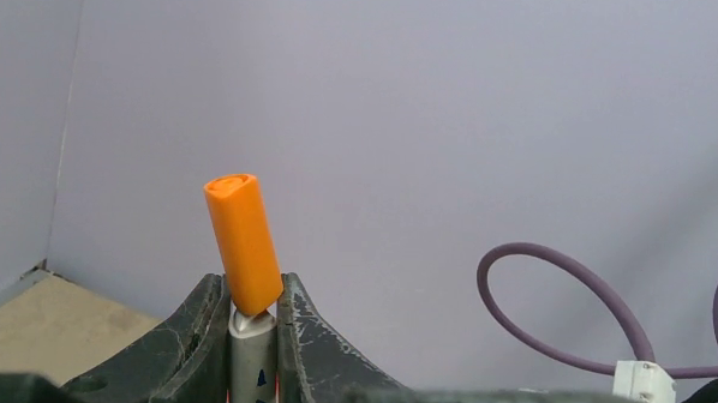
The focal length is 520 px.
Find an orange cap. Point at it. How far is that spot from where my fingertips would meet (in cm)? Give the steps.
Where the fingertips would meet: at (256, 282), depth ≈ 14.8 cm
Orange cap: at (234, 199), depth ≈ 11.3 cm
Forward = object depth - fingertip depth = 11.3 - 14.8 = -3.5 cm
Right of the fingertips ≈ -0.3 cm
Down from the fingertips ≈ -2.4 cm
Distance = sqrt(forward^2 + right^2 + down^2) = sqrt((-3.5)^2 + (-0.3)^2 + (-2.4)^2) = 4.3 cm
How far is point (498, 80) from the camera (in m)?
0.618
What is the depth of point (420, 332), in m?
0.726
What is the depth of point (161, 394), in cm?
6.7
